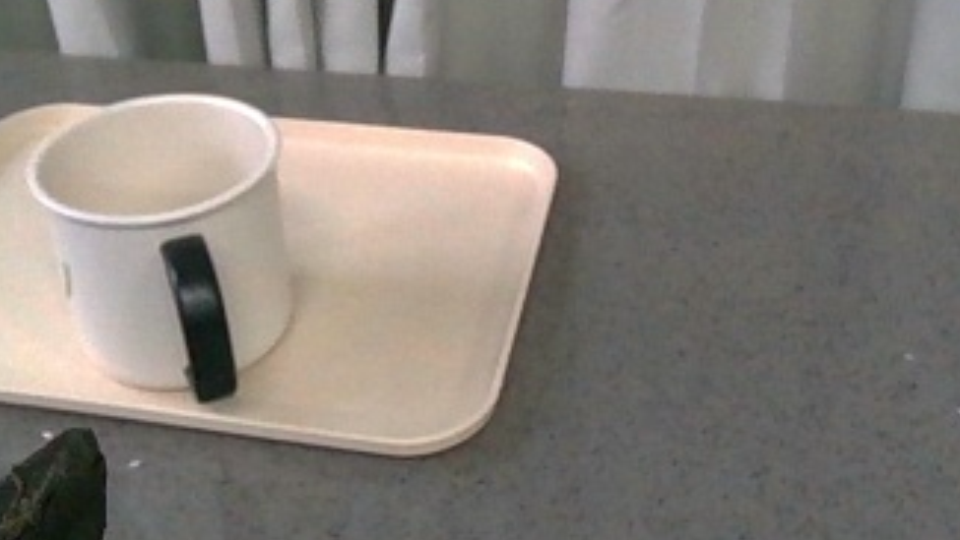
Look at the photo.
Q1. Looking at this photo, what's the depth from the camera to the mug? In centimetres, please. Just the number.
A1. 41

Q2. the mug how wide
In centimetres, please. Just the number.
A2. 8

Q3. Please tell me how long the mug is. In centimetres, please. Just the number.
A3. 12

